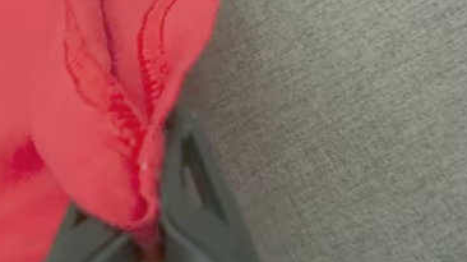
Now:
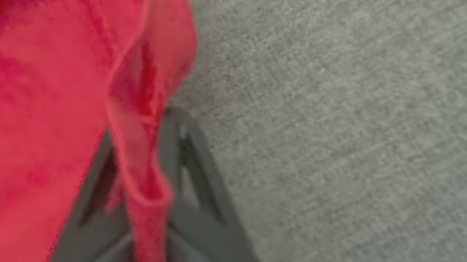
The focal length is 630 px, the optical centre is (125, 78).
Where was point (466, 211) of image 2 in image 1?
out of view
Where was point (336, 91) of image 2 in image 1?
out of view
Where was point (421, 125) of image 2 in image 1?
out of view
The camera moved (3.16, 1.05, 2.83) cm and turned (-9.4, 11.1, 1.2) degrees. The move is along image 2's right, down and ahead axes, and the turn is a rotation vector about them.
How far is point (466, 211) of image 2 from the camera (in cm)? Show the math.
Same point in image 1: out of view, so can't triangulate
Depth by eye ≈ 10.3 cm
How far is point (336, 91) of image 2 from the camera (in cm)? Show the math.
Same point in image 1: out of view, so can't triangulate
Depth by eye ≈ 11.8 cm
